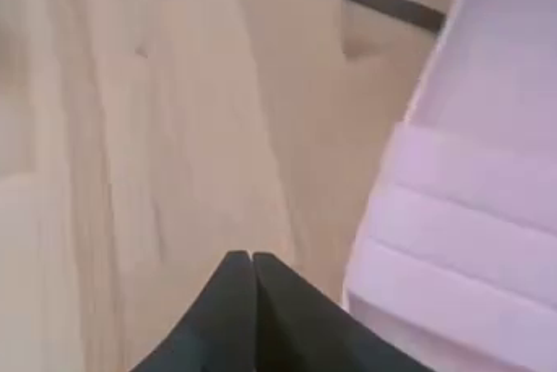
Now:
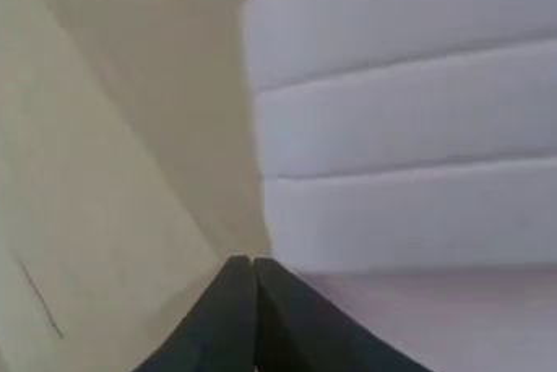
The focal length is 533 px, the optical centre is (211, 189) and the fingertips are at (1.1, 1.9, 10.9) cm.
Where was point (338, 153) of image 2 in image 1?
[418, 241]
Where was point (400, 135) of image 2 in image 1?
[464, 251]
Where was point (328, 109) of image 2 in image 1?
[423, 213]
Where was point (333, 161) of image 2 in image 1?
[413, 245]
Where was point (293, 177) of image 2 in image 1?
[386, 245]
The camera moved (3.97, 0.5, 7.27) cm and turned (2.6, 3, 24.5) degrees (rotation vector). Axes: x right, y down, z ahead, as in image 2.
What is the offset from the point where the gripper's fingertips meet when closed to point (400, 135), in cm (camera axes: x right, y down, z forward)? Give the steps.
Match in image 1: (464, 251)
Lens distortion: small, but the parallax is too slight for a reliable depth
Estimated depth ≈ 11.6 cm
Right of the camera = (x - centre x) * depth / focal length = (400 - 211) * 11.6 / 533 = 4.1 cm
Down from the camera = (y - centre y) * depth / focal length = (135 - 189) * 11.6 / 533 = -1.2 cm
From the fingertips = (right, down, depth) - fingertips = (4.1, -1.2, 11.6) - (1.1, 1.9, 10.9) = (3.0, -3.1, 0.7) cm
Between the fingers? no
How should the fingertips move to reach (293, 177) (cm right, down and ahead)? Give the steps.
Match in image 1: (386, 245)
Lens distortion: small
With the camera's turn undone = (386, 245) rotated by (-2.6, -3, -24.5) degrees = (369, 197)
Shift in x = 369 - 293 = 76 px
Pixels from centre = 369 - 211 = 158 px
Depth = (focal length * move right - pixels from centre * move ahead) / shift = (533 * 3.97 - 158 * 7.27) / 76 = (2116.01 - 1148.66) / 76 = 967.35 / 76 = 12.7 cm
Right of the camera = (x - centre x) * depth / focal length = (293 - 211) * 12.7 / 533 = 2.0 cm
Down from the camera = (y - centre y) * depth / focal length = (177 - 189) * 12.7 / 533 = -0.3 cm
From the fingertips = (right, down, depth) - fingertips = (2.0, -0.3, 12.7) - (1.1, 1.9, 10.9) = (0.9, -2.2, 1.8) cm
Between the fingers? no
